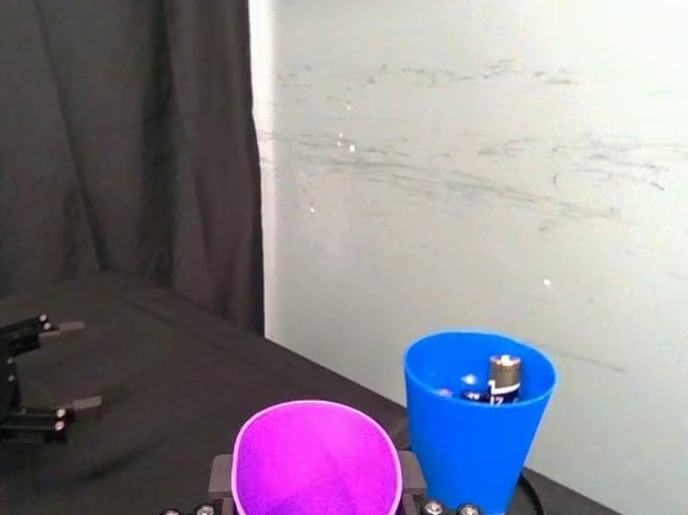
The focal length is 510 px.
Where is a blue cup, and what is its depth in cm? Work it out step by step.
Pixel: (471, 446)
Opposite edges: (407, 397), (530, 444)
Size in the image = sqrt((530 - 407)^2 + (444 - 397)^2) = 132 px
Real size ≈ 5.3 cm
Depth = focal length * real size / size in the image = 510 * 5.3 / 132 = 20.5 cm
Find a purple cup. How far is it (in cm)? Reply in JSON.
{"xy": [316, 468], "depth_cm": 17.1}
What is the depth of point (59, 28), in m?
0.683
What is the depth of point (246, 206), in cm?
91.0
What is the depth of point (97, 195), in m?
0.801
